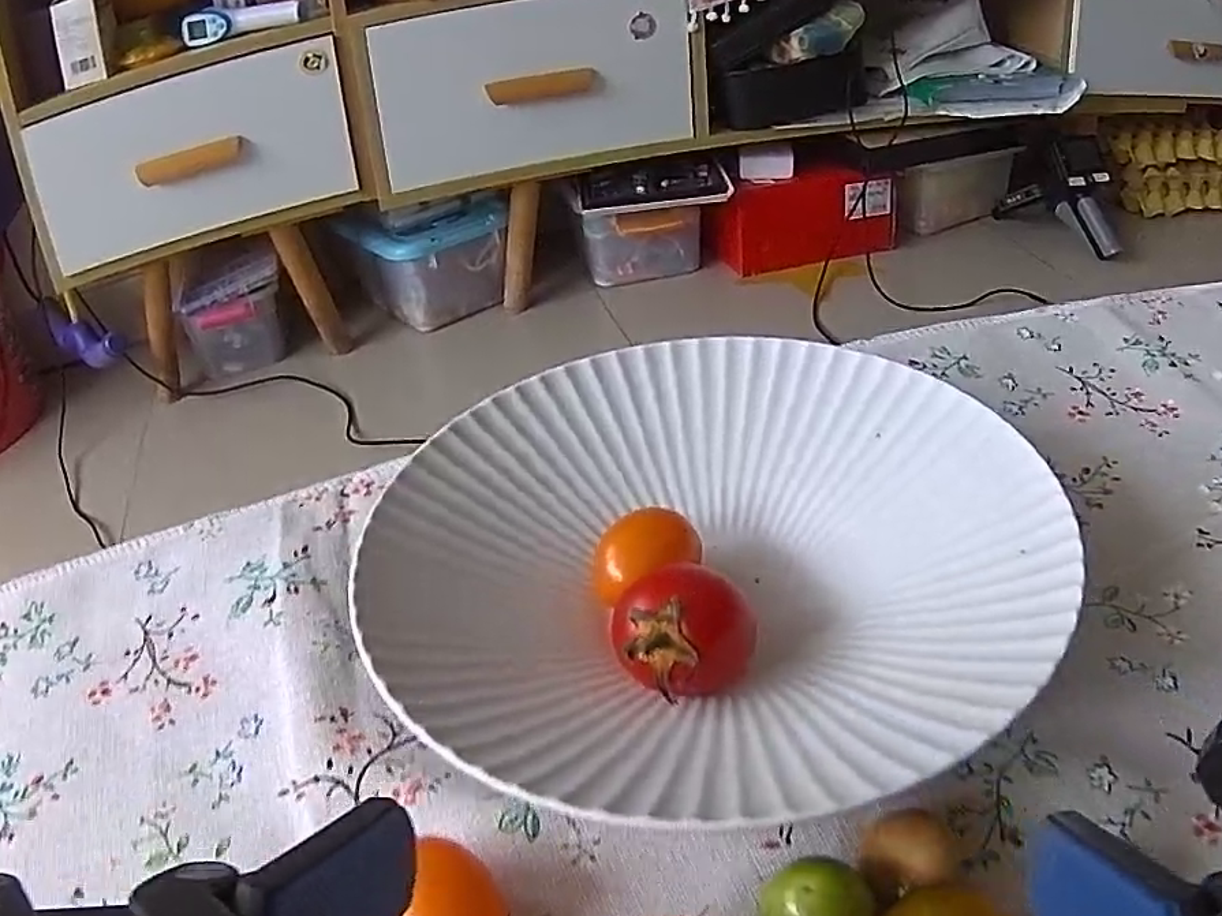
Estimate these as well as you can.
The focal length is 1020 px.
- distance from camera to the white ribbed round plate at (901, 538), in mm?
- 311 mm
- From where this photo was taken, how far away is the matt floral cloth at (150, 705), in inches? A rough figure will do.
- 12 in
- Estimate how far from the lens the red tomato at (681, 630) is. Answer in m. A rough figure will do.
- 0.26 m
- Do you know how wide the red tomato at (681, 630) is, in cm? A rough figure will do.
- 4 cm
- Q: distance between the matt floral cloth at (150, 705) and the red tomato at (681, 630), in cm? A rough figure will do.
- 18 cm
